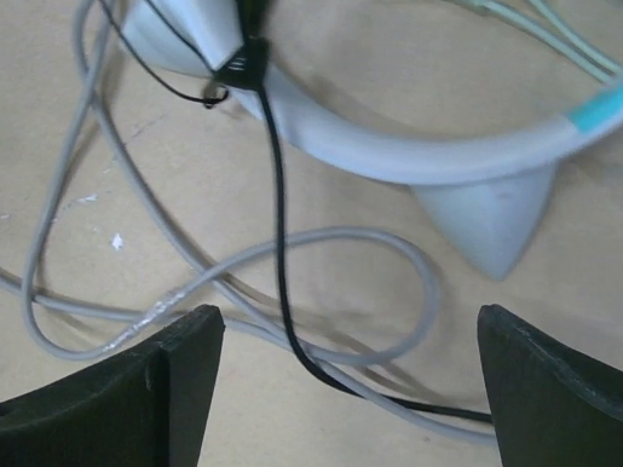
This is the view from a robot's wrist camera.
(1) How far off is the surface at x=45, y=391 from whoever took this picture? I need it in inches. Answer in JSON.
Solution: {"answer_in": 3.5}
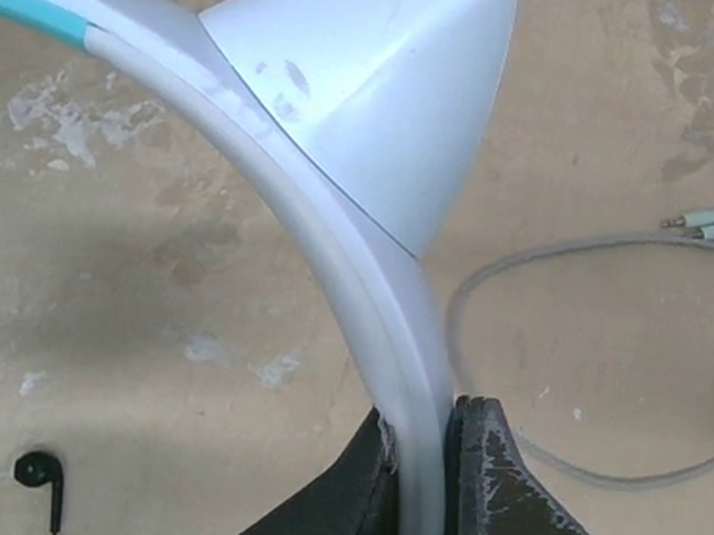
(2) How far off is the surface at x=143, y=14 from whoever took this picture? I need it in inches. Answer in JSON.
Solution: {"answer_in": 4.5}
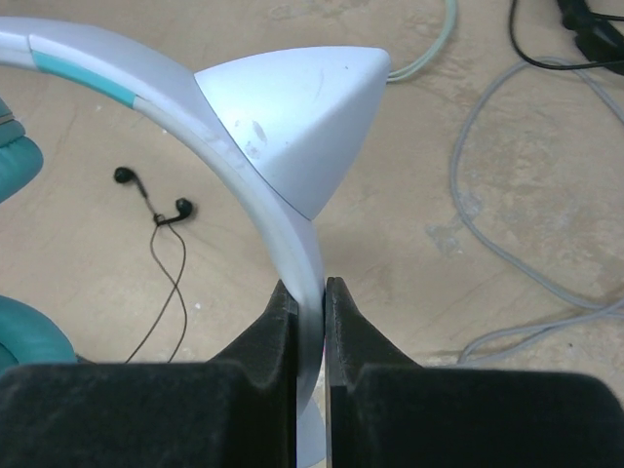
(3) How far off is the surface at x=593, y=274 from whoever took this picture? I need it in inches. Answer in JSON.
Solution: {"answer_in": 13.6}
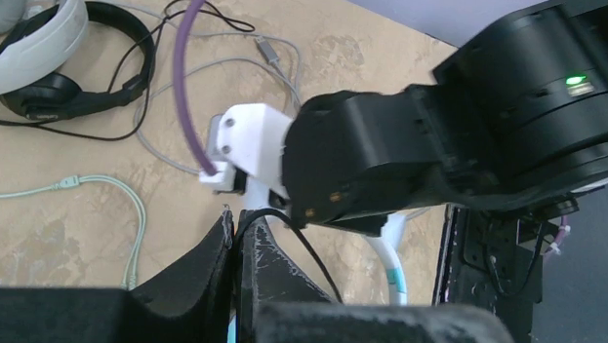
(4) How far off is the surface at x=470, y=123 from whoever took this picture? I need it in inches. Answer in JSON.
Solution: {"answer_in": 8.3}
